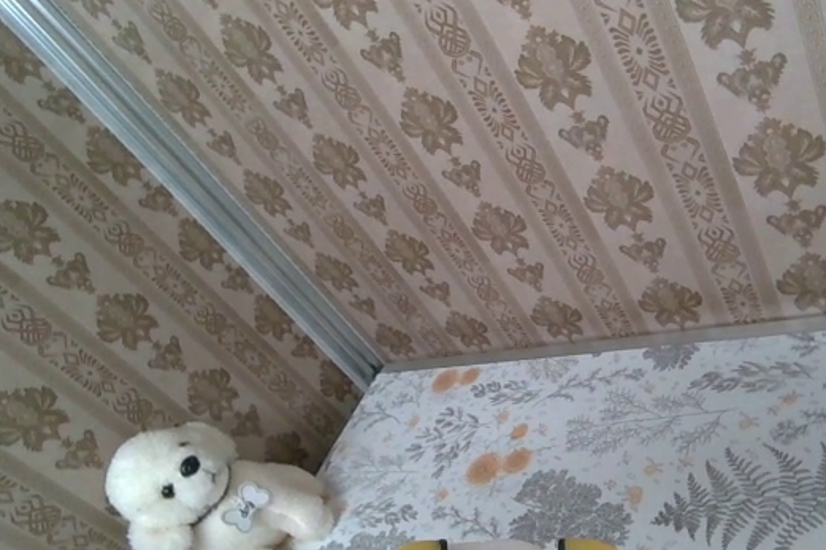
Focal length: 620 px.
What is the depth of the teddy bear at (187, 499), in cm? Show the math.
Real size ≈ 20.1 cm
Edge pixels: (109, 462), (279, 544)
Size in pixels = √((279 - 109)² + (544 - 462)²) = 189 px
Depth = focal length · real size / size in pixels = 620 · 20.1 / 189 = 65.9 cm
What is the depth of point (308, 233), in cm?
79.9
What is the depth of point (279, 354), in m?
0.864
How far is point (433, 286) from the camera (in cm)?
78.2
